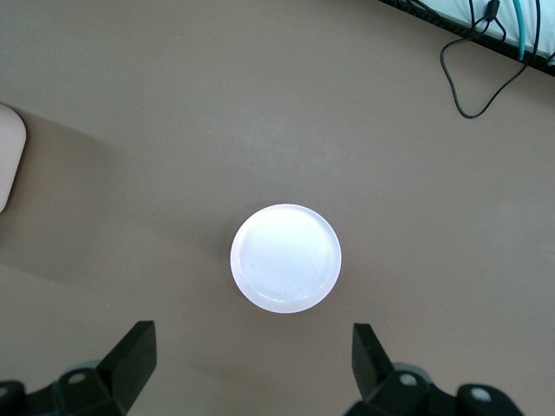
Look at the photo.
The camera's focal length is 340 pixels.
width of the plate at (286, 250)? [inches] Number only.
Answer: 7.3
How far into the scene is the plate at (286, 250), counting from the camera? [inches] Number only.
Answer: 22.4
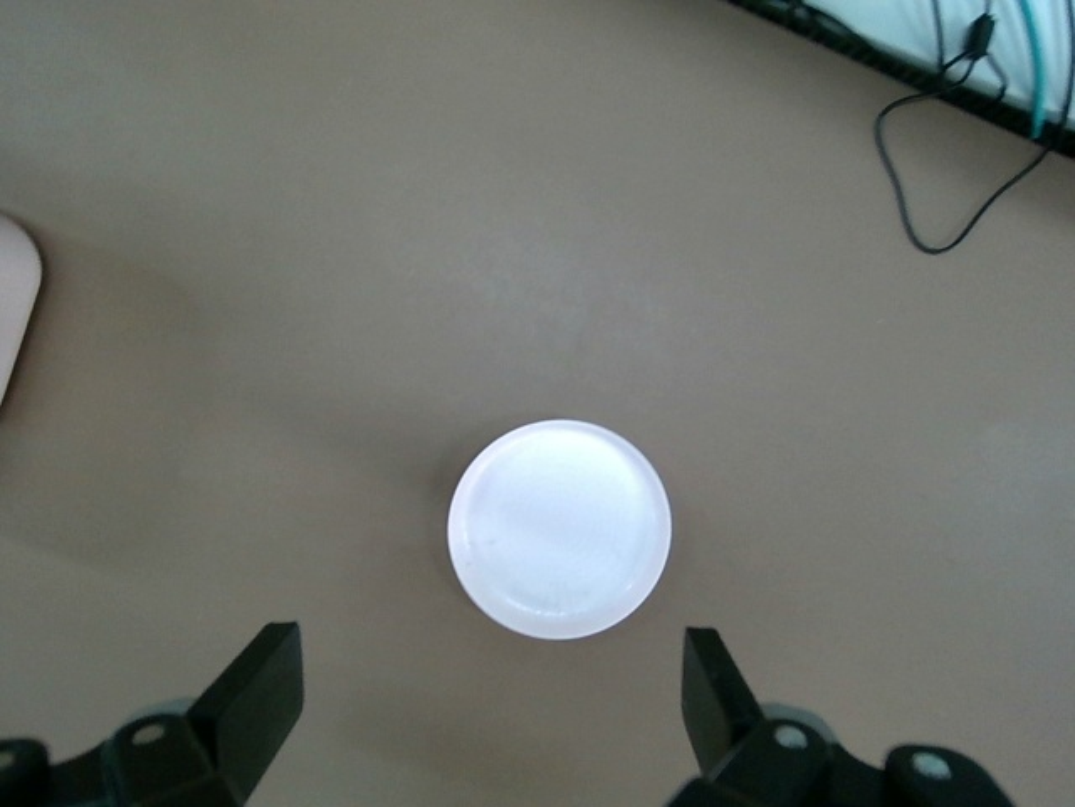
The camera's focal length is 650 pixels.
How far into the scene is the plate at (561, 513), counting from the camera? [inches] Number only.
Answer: 21.6
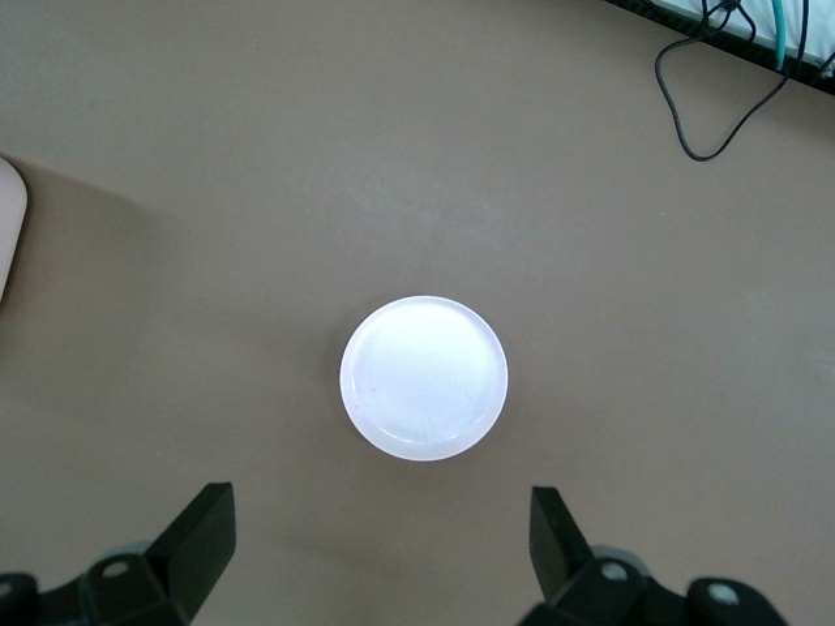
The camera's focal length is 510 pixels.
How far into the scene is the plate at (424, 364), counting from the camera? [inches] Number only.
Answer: 22.3
